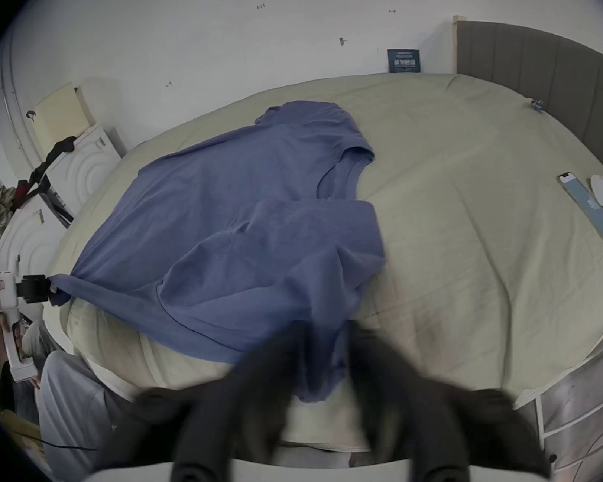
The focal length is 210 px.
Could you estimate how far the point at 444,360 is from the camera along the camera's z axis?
11.6 cm

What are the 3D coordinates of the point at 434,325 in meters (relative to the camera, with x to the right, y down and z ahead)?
(0.102, 0.067, 0.134)

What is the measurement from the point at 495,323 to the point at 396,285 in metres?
0.096

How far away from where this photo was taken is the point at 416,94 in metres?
0.413

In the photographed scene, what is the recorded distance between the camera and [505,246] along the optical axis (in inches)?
5.66

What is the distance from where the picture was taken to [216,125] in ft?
1.991

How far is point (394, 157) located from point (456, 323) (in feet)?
0.753

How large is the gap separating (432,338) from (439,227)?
0.111m

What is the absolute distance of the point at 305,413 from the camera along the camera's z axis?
0.124m

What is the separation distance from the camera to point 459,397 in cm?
4.3

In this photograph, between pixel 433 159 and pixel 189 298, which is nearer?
pixel 189 298

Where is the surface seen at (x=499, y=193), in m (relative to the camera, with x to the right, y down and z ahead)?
(0.243, -0.058, 0.178)

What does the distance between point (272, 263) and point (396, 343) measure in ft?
0.409

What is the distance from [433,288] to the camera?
0.151 metres

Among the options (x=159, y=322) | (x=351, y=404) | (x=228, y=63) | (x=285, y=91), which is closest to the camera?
(x=351, y=404)

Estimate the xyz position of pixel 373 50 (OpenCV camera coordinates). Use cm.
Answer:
(32.4, -93.1, 70.3)

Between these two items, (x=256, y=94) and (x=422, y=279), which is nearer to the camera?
(x=422, y=279)

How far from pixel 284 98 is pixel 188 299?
709 millimetres

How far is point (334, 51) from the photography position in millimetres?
737

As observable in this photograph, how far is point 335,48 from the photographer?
0.722 metres

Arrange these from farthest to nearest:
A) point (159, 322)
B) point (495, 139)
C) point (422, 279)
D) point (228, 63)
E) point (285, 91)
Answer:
point (228, 63) > point (285, 91) > point (495, 139) > point (159, 322) > point (422, 279)

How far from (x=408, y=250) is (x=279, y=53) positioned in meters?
1.113

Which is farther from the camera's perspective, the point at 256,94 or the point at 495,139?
the point at 256,94
